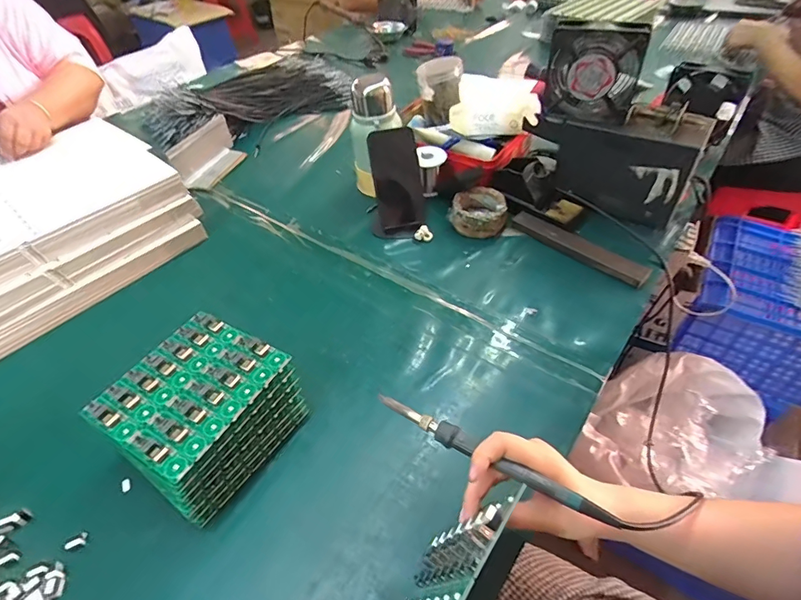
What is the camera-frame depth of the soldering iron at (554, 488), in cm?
35.7
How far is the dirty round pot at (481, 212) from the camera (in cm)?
72.5
